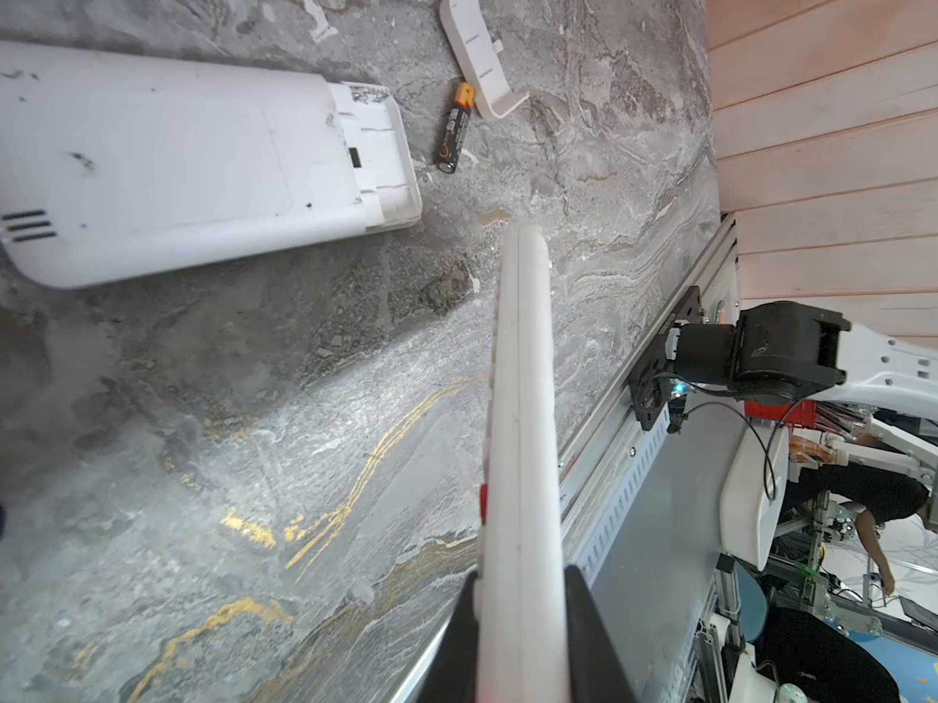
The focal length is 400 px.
Q1. Sweeping across the image from its left edge, which of the shorter white remote or the long white remote control would the gripper draw level with first?
A1. the shorter white remote

Q2. Suppose two copies of the shorter white remote slid sideways at the same speed in opposite directions. Which way, left or right, is the one that exits the photo last going?
A2. right

Q3. Is it false that the shorter white remote is closer to the camera than the batteries?
A3. no

